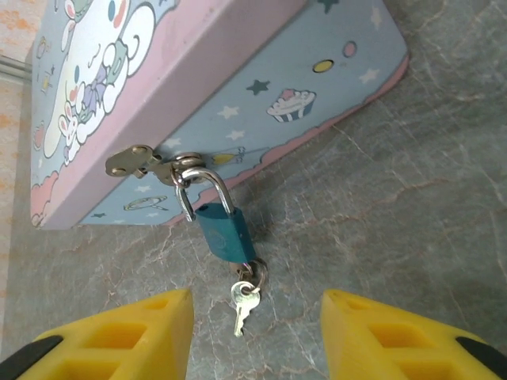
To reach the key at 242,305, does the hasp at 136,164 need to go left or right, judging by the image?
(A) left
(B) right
(B) right
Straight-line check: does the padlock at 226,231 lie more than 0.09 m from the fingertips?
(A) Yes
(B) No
(B) No
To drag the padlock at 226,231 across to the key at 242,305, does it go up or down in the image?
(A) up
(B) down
(B) down
